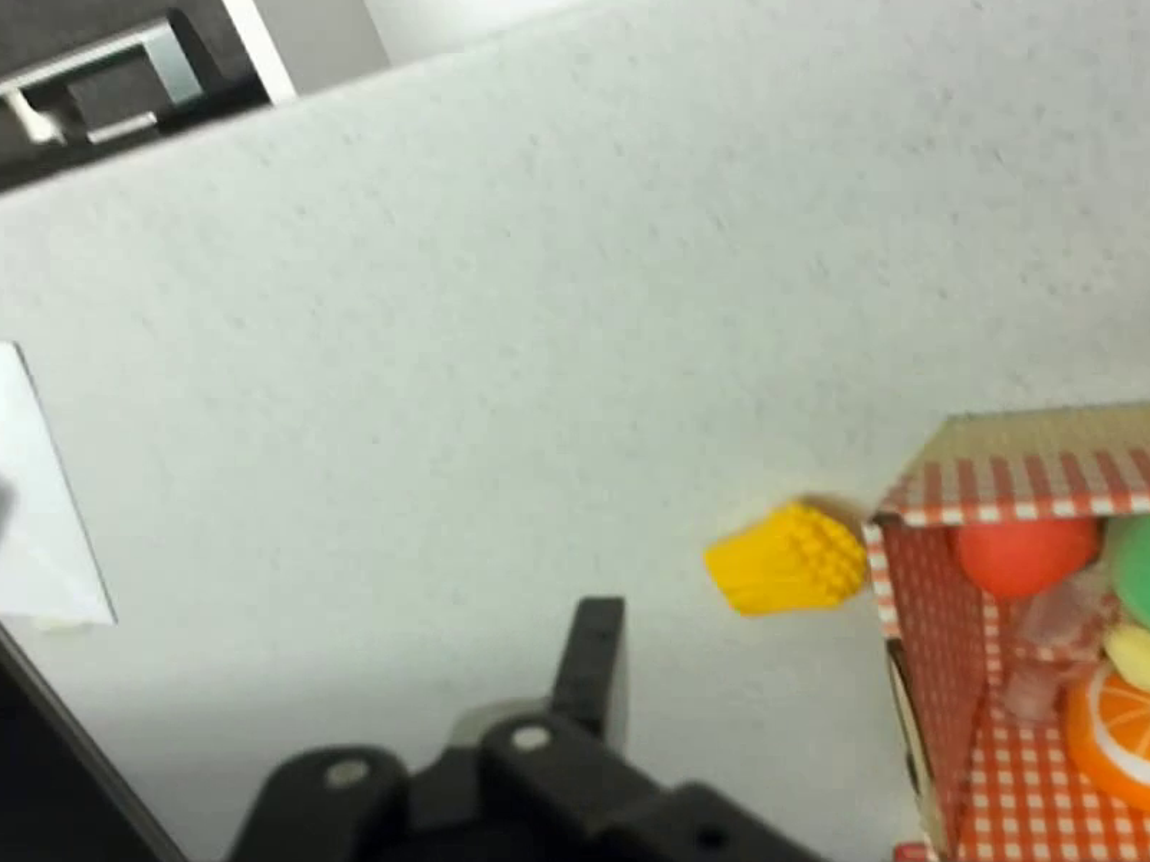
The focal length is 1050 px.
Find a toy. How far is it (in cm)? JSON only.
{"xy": [787, 563], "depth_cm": 43.6}
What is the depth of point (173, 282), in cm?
44.3
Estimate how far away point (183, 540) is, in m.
0.523
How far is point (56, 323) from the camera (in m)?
0.466
